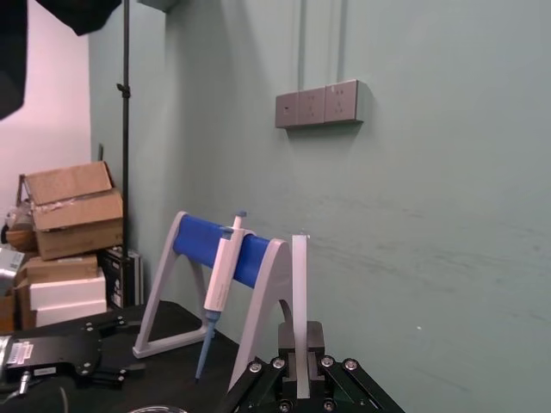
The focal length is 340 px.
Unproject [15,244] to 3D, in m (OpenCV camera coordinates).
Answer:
(-1.469, 0.183, 1.875)

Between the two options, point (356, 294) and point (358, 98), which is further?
point (356, 294)

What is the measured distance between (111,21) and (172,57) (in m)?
0.883

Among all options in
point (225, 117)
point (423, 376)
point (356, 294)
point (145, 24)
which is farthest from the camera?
point (145, 24)

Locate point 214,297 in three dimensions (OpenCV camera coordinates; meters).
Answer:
(-0.090, 0.120, 0.475)

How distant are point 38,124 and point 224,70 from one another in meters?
1.699

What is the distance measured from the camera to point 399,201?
713 millimetres

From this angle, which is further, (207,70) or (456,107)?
(207,70)

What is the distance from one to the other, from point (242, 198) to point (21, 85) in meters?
0.811

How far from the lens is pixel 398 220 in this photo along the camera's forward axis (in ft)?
2.355

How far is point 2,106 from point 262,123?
808mm

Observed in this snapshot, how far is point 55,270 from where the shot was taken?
5.194 feet

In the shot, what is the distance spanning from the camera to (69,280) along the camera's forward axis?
63.01 inches

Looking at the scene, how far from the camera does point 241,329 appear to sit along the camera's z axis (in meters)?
1.143

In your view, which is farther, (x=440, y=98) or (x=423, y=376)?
(x=423, y=376)

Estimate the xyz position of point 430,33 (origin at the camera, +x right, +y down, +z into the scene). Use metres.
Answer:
(0.295, -0.350, 0.656)

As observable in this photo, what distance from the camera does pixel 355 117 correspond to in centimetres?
74.2

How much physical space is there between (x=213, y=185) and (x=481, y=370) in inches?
37.09

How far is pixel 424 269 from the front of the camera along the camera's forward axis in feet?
2.231

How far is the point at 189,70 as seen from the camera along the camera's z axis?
1.313 m

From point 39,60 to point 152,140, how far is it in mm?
1225

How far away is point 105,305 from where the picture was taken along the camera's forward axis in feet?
5.393

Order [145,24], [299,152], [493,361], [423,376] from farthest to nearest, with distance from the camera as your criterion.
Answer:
[145,24], [299,152], [423,376], [493,361]
